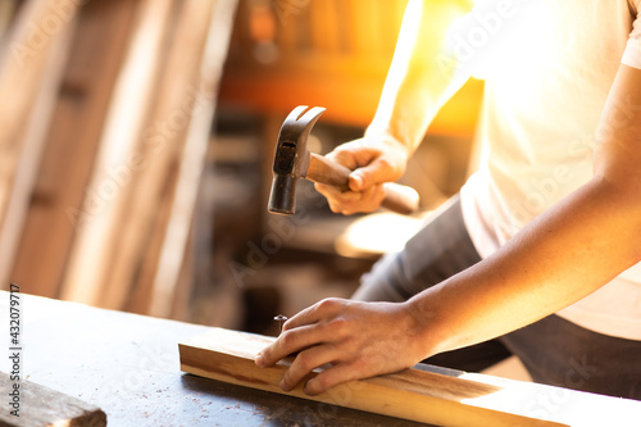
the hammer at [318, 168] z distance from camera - 119cm.
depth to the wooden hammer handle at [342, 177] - 126cm.
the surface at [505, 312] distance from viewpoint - 99cm.
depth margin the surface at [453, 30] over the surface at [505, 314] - 40cm.
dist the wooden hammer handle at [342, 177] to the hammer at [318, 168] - 7cm.
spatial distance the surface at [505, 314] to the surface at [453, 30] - 55cm.
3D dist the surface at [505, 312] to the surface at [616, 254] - 13cm.
